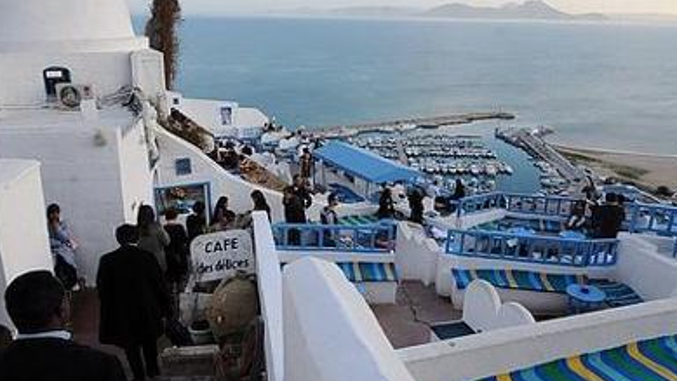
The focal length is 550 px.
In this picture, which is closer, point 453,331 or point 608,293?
point 453,331

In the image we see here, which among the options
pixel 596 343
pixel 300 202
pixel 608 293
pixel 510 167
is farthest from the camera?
pixel 510 167

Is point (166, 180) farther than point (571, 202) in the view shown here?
Yes

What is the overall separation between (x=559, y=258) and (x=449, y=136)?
179 ft

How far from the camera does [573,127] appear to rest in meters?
77.3

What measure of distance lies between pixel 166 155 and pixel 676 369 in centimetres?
1217

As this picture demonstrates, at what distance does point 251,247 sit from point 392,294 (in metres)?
2.77

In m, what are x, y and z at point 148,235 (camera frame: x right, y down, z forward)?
(-2.09, 0.50, 6.07)

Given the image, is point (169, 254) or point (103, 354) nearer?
point (103, 354)

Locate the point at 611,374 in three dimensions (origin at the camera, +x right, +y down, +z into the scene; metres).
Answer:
(1.93, 1.30, 3.95)

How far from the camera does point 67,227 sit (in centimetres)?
867

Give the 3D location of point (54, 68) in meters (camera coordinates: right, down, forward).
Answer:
(-7.21, -3.09, 13.88)

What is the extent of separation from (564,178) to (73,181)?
40.7 metres

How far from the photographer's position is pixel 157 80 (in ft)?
48.6

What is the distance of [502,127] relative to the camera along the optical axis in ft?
229

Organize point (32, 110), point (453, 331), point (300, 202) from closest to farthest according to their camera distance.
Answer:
1. point (453, 331)
2. point (300, 202)
3. point (32, 110)

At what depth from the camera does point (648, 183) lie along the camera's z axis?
140 ft

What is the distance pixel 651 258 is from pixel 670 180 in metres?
43.4

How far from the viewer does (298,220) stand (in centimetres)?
901

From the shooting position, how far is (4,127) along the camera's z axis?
27.1 feet

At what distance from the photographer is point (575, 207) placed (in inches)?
407

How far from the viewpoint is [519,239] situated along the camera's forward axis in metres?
8.22

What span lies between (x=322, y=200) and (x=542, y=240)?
863cm
